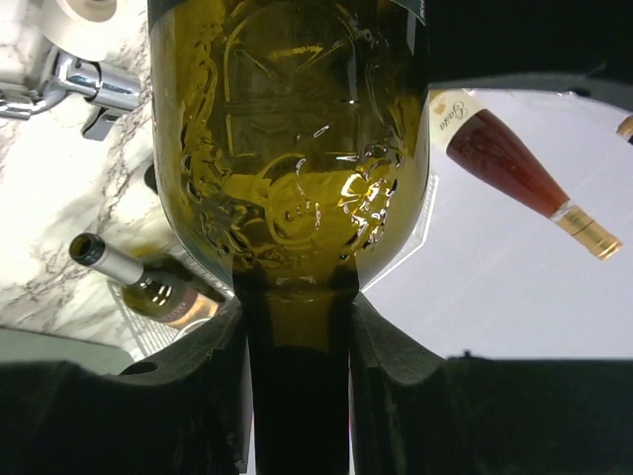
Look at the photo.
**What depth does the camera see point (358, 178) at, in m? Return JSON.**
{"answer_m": 0.081}

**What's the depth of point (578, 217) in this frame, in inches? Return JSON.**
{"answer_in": 17.2}

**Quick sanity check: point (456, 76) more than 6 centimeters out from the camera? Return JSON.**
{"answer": true}

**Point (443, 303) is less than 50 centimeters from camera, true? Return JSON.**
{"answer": false}

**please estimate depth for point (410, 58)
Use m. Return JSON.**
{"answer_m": 0.087}

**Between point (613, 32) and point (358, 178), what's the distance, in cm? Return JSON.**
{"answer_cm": 9.5}

